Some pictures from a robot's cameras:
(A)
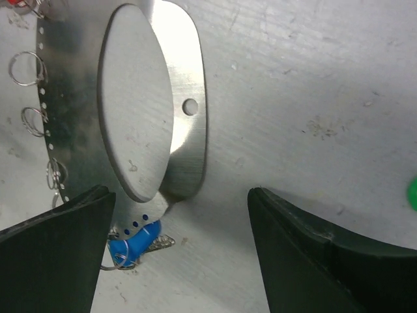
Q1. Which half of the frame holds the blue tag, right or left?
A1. Left

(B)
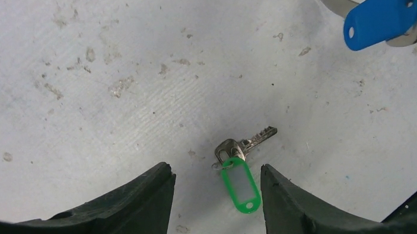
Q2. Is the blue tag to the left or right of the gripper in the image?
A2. Right

